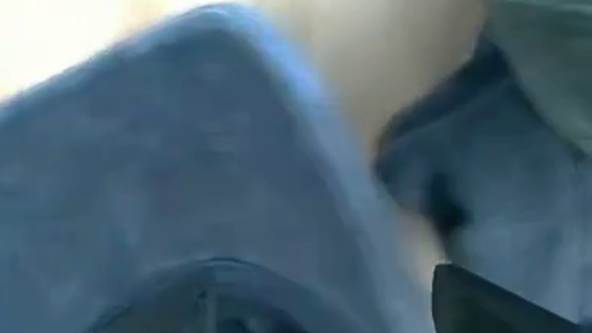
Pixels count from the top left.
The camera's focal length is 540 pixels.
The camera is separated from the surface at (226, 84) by 17.0 cm.
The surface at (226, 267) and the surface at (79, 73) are 8.0 cm apart.
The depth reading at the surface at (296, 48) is 17.6 cm.
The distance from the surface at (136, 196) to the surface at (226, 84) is 4.9 cm.
